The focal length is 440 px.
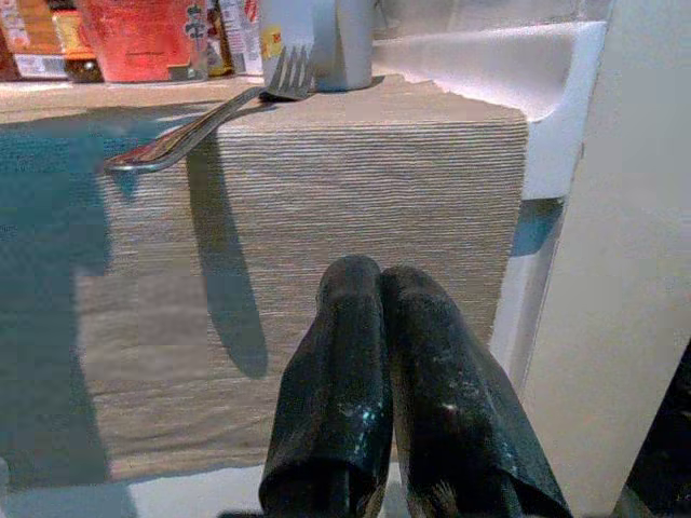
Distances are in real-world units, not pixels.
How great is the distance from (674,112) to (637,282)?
3.29 inches

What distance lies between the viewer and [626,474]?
0.969 feet

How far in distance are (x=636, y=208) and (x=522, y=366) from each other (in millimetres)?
101

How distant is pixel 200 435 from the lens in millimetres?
248

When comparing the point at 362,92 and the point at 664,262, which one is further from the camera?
the point at 362,92

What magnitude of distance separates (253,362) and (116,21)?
34.9cm

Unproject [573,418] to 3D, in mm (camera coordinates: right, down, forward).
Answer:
(137, 98, 264)

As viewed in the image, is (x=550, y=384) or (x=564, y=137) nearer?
(x=564, y=137)

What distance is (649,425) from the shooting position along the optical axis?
273mm

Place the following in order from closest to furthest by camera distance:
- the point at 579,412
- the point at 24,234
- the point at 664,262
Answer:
the point at 24,234
the point at 664,262
the point at 579,412

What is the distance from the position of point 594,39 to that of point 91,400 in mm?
282

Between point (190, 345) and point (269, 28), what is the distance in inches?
7.88

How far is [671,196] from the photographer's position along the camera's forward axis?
0.652ft

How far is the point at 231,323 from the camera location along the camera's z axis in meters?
0.208

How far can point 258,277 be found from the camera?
19.6cm

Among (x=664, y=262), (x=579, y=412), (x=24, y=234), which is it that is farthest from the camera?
(x=579, y=412)

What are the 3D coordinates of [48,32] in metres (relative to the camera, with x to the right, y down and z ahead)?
(-0.341, -0.256, 0.498)

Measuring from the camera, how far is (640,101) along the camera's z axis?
17.7 centimetres

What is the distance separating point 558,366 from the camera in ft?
0.796

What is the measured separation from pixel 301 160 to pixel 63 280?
0.378ft

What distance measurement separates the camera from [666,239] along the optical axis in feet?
0.687

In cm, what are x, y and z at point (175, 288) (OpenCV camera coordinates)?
(-7.6, 1.4, 19.5)
